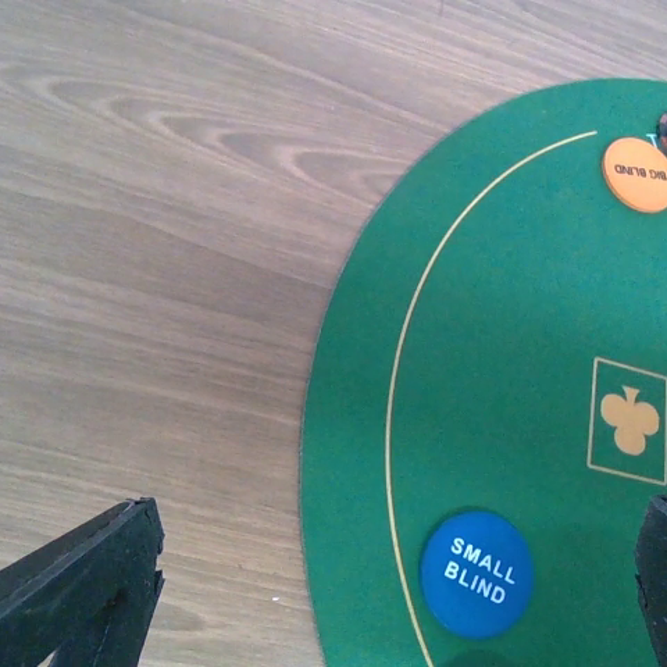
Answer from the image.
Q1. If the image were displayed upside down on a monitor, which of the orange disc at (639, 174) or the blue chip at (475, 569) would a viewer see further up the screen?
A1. The blue chip.

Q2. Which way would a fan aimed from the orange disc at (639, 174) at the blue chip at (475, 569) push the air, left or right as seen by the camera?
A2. Left.

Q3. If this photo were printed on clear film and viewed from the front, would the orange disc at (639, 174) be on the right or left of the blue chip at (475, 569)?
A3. Right.

